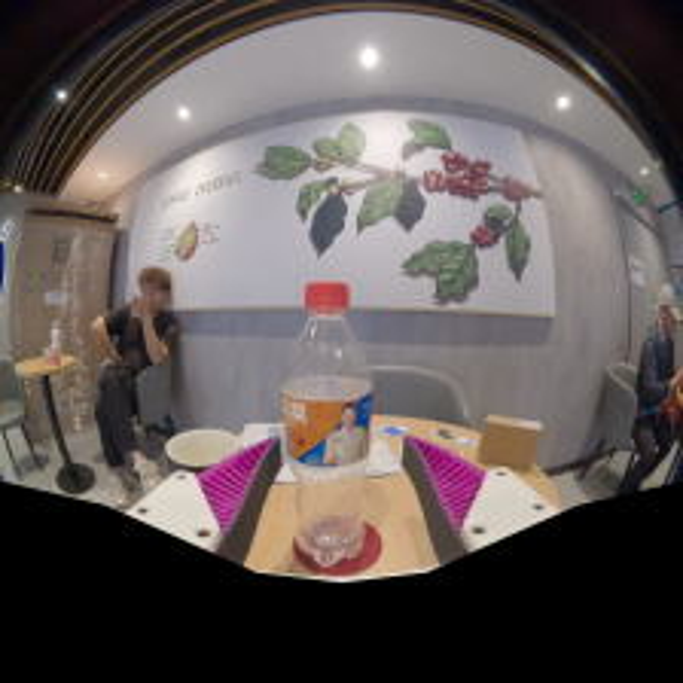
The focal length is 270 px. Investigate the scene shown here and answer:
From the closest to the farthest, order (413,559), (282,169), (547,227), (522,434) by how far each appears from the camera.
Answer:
(413,559)
(522,434)
(547,227)
(282,169)

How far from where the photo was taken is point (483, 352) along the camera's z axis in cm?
120.2

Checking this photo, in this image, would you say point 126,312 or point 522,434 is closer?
point 522,434

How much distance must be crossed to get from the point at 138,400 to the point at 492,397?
1978 millimetres

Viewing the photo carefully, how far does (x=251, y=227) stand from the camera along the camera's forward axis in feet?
4.40

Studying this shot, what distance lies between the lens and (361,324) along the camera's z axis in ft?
4.29

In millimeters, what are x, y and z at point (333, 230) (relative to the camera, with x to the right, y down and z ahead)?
(-39, -547, 1248)

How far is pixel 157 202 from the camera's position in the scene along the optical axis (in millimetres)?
1492

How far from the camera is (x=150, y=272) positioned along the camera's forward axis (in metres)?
1.35

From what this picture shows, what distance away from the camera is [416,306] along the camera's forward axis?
4.002 feet

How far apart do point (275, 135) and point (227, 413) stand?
1815mm

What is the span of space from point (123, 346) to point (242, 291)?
96.3cm

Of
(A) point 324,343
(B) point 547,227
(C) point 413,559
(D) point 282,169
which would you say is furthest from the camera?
(D) point 282,169

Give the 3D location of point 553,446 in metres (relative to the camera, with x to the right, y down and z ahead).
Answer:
(1.344, 0.675, 1.168)

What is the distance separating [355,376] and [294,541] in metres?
0.20

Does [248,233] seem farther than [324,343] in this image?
Yes

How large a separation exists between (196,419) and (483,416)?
187.7 cm

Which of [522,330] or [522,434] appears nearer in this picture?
[522,434]

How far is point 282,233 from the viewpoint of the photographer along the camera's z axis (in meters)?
1.31

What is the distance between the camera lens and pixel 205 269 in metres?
1.44

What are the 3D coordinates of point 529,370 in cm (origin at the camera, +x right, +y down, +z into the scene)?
(100.1, 16.0, 116.1)

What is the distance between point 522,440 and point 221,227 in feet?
5.53

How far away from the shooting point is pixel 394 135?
110.9 cm
